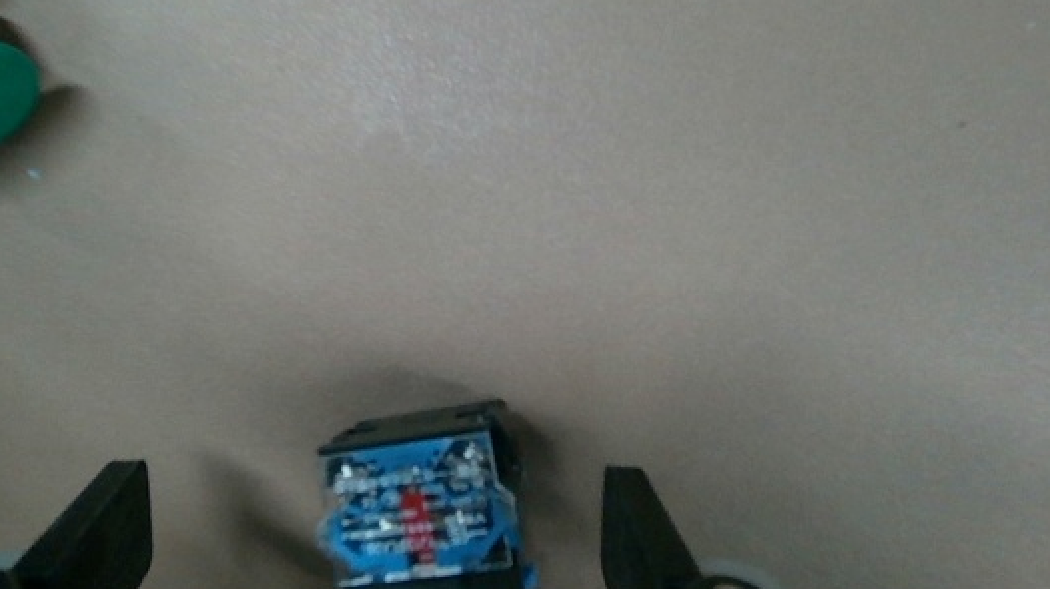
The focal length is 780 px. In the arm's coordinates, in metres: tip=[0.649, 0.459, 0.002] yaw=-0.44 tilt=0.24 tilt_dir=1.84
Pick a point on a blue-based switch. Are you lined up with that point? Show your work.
Blue-based switch: at (412, 528)
Where the gripper would land: (383, 483)
Gap right in the picture ≈ 0.011 m
Gap up in the picture ≈ 0.000 m
Picture right, in the arm's axes = (cos(yaw), sin(yaw)) = (cos(-0.44), sin(-0.44)) = (0.905, -0.426)
Picture up, in the arm's axes = (-sin(yaw), cos(yaw)) = (0.426, 0.905)
Move = gap right * picture right + gap up * picture up = 0.011 * (0.905, -0.426) + 0.000 * (0.426, 0.905) = (0.010, -0.005) m
Goal = tip + move = (0.649, 0.459) + (0.010, -0.005) = (0.659, 0.454) m
Length of the move = sqrt(0.010^2 + (-0.005)^2) = 0.011 m
Lined up (within 0.02 m)? 0.011 < 0.02, so yes
